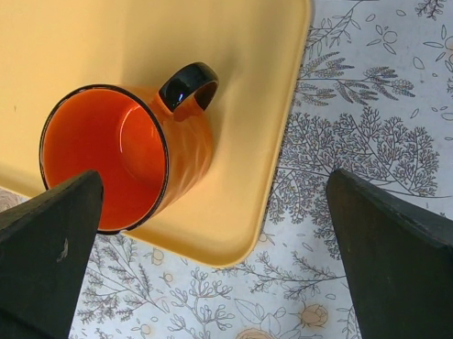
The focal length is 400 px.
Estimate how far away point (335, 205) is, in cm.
14.1
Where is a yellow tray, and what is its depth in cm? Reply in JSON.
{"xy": [84, 10], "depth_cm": 32.1}
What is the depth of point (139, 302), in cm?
33.5
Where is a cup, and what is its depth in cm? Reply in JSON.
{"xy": [127, 133], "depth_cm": 29.3}
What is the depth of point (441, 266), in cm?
7.3
